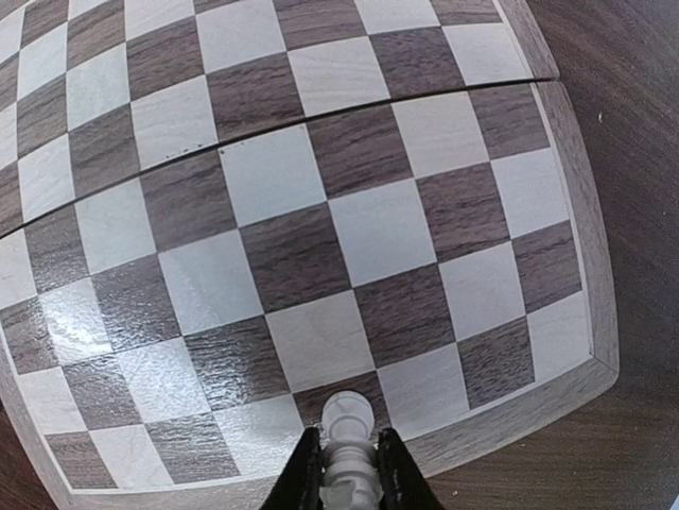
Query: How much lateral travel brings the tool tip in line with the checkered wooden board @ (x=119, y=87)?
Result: Left: 8.8 cm.
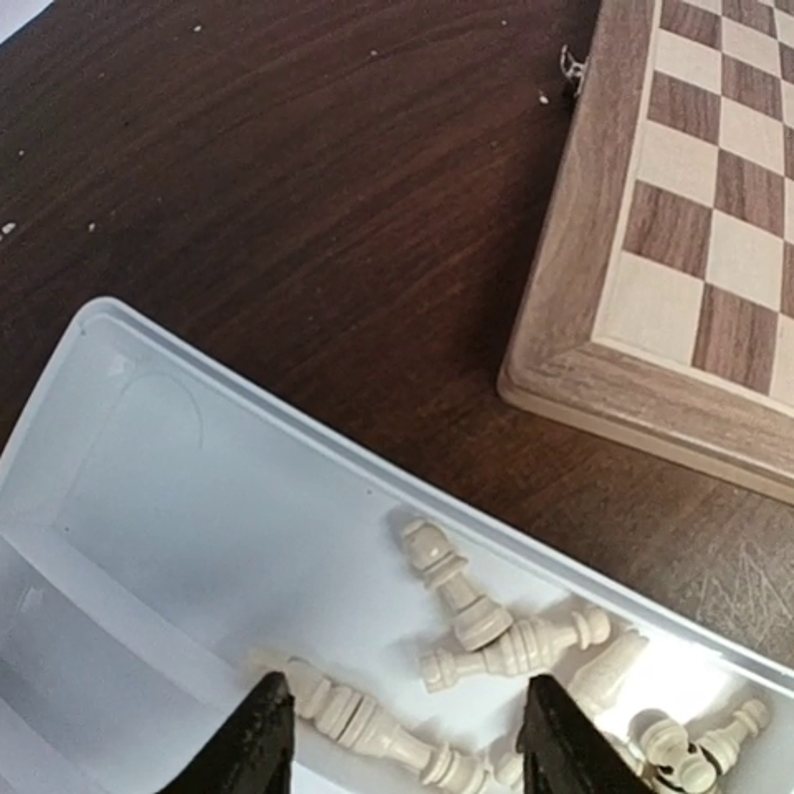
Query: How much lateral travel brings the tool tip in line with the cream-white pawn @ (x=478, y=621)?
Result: Right: 2.0 cm.
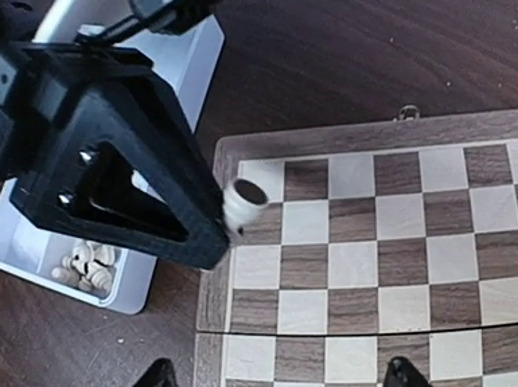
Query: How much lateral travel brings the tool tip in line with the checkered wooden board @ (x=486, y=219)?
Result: Right: 13.0 cm.
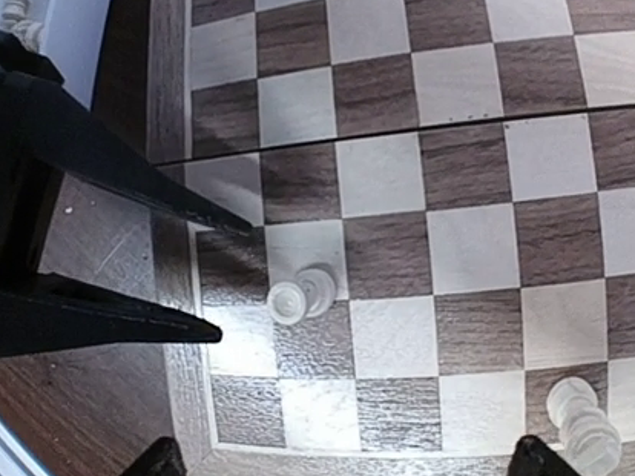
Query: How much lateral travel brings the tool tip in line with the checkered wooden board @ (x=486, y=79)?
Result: Right: 5.1 cm.
